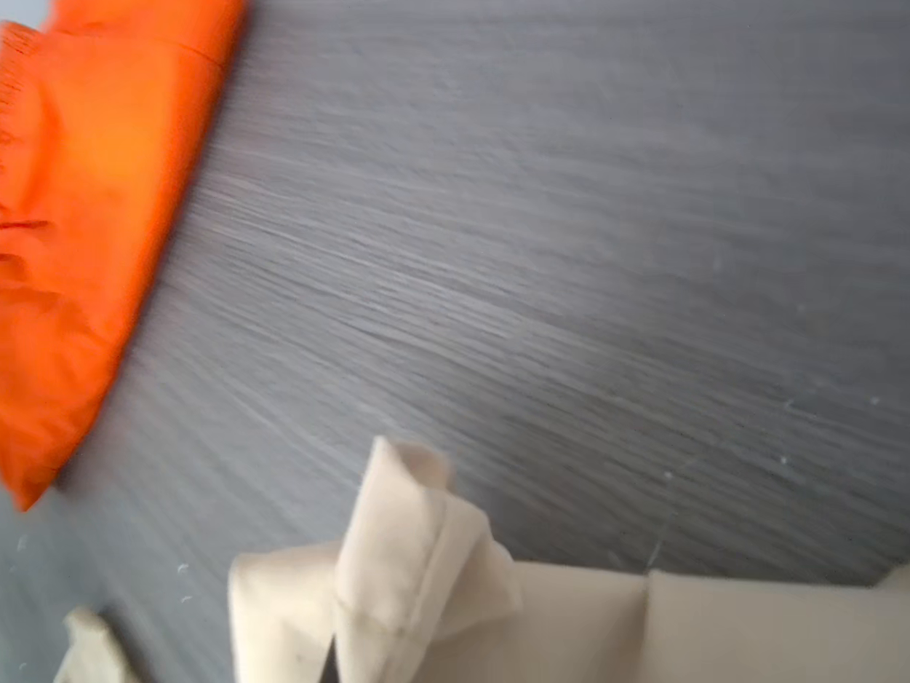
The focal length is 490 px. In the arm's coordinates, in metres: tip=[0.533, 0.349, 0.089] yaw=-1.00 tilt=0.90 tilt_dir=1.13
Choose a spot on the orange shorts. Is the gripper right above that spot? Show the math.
Orange shorts: at (60, 229)
Spot straight below the gripper: (495, 609)
Offset right in the image ~ -0.252 m
Offset up in the image ~ 0.185 m
Image right, in the arm's axes = (cos(yaw), sin(yaw)) = (cos(-1.00), sin(-1.00)) = (0.540, -0.841)
Image up, in the arm's axes = (-sin(yaw), cos(yaw)) = (0.841, 0.540)
Move = offset right * image right + offset up * image up = -0.252 * (0.540, -0.841) + 0.185 * (0.841, 0.540) = (0.020, 0.312) m
New position = tip + move = (0.533, 0.349) + (0.020, 0.312) = (0.553, 0.661) m
Length of the move = sqrt(0.020**2 + 0.312**2) = 0.313 m
Lined up (within 0.02 m)? 0.313 >= 0.02, so no
